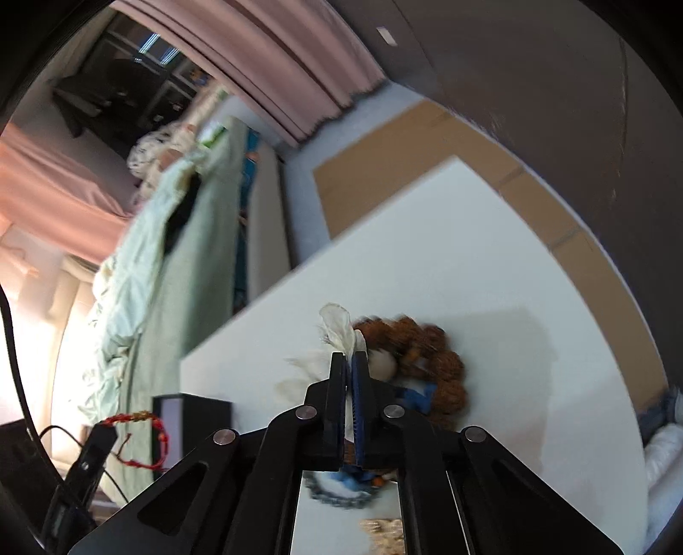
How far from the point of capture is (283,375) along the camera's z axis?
21.5cm

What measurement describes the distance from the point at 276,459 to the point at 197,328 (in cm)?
43.6

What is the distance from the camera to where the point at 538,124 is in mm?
391

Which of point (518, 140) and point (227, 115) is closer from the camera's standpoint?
point (518, 140)

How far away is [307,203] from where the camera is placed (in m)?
1.113

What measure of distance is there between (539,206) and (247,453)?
76.5 cm

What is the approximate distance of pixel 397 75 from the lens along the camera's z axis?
100.1cm

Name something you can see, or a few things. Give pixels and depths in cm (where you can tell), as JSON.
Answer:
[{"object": "grey chain", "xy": [337, 498]}, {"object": "gold butterfly charm", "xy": [380, 530]}, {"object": "brown bead bracelet", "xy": [444, 363]}, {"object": "white table", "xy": [470, 256], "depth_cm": 15.6}, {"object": "sheer white pouch", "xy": [337, 325], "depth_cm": 13.9}]

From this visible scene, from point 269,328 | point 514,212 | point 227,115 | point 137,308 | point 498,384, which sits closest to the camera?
point 498,384

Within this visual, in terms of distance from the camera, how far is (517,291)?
0.427 ft

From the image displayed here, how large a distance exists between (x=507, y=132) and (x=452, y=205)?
691mm

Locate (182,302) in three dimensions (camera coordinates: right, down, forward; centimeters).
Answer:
(-31.2, 1.5, 43.8)

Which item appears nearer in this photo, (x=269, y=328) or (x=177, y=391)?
(x=269, y=328)

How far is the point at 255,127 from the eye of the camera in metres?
1.233

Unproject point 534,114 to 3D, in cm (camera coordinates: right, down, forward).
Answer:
(43.8, -41.6, 37.9)

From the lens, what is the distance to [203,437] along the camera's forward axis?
0.193 m

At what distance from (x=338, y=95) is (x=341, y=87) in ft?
0.169

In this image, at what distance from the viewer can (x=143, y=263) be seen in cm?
62.8
